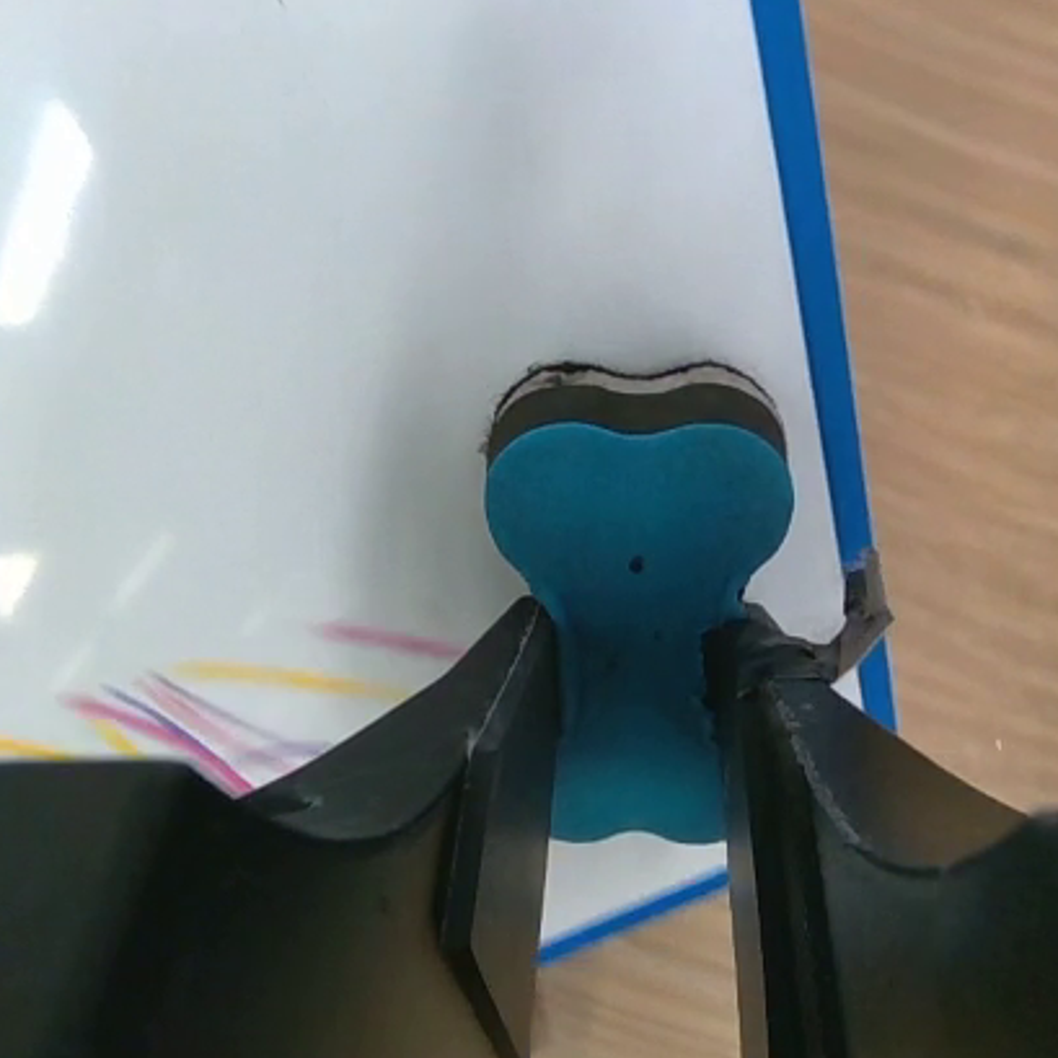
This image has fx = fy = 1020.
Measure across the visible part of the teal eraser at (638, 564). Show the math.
Actual span ≈ 6.5 cm
Edge pixels: (638, 373), (638, 831)
Span in pixels = 831 - 373 = 458 px
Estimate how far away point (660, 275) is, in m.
0.13
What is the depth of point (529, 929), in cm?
10.8
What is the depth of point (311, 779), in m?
0.08
